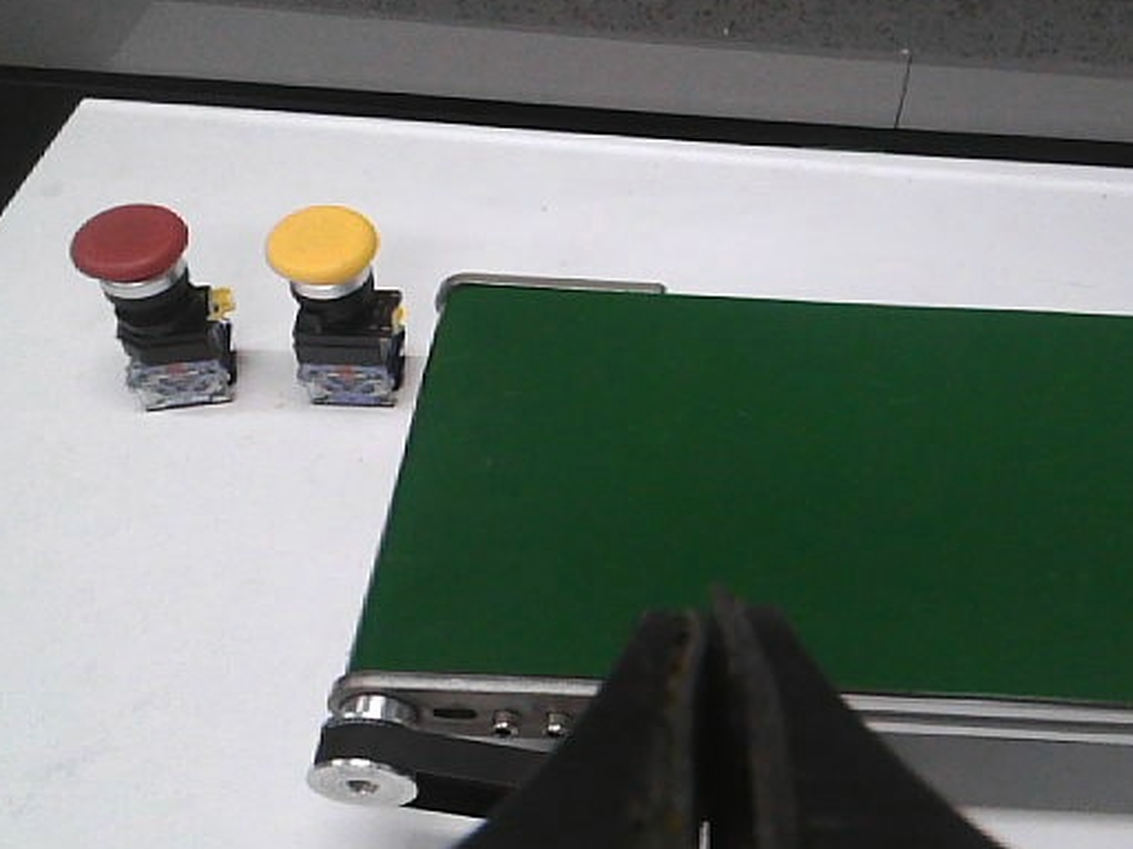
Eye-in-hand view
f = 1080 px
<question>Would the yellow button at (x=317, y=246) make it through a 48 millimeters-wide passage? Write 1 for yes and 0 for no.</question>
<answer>1</answer>
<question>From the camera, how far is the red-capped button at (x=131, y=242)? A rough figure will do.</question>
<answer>38 centimeters</answer>
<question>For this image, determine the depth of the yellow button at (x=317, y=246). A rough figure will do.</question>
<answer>38 centimeters</answer>
